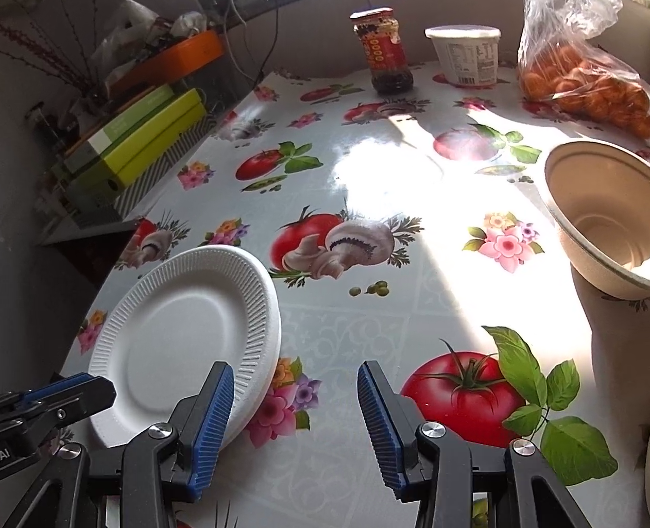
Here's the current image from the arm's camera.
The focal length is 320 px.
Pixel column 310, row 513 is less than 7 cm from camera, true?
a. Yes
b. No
b

